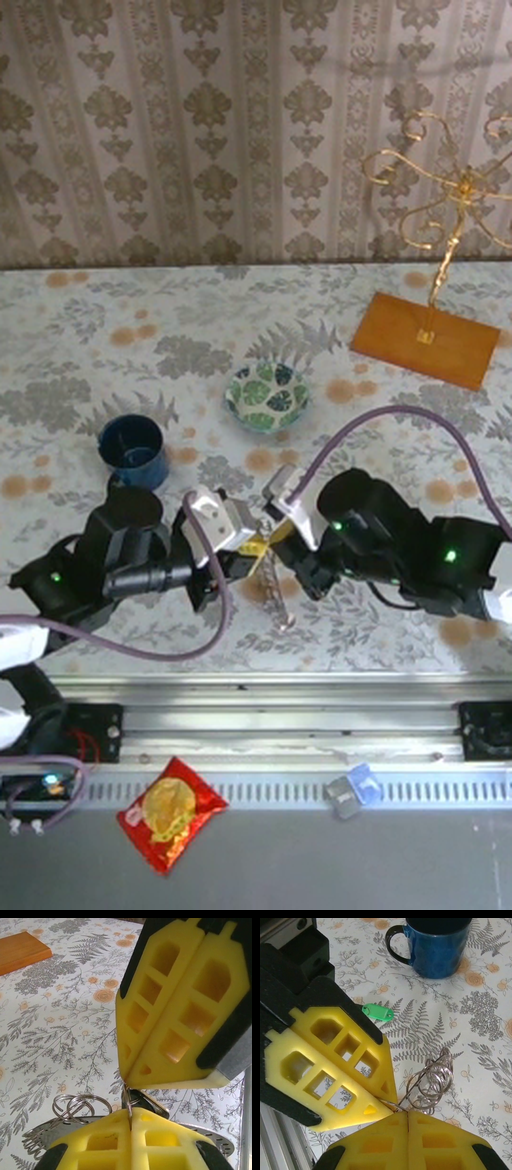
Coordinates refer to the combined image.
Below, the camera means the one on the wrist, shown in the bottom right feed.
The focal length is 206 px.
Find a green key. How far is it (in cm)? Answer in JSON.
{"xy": [377, 1013], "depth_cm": 30.5}
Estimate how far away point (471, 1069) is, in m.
0.263
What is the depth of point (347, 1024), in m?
0.089
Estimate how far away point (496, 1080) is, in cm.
25.5
